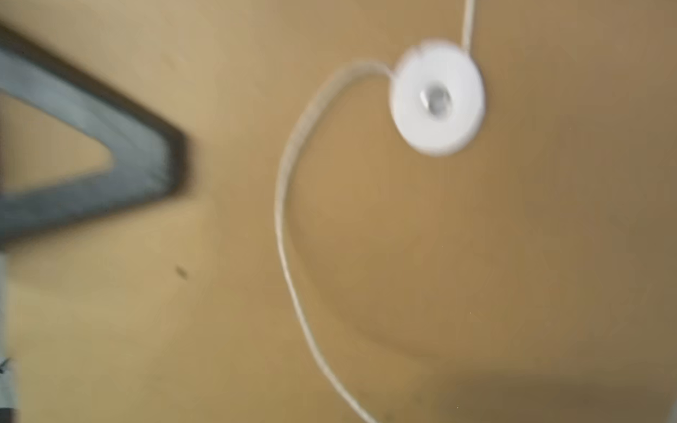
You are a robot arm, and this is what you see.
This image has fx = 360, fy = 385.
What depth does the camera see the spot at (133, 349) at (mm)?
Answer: Around 115 mm
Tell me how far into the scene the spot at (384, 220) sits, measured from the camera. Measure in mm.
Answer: Around 96 mm
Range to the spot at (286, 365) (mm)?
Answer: Around 110 mm
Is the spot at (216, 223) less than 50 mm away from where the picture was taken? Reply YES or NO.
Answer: NO
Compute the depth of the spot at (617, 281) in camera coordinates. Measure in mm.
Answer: Around 90 mm
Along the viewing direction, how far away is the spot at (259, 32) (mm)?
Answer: Around 92 mm
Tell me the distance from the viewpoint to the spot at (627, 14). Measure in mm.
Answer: Around 79 mm
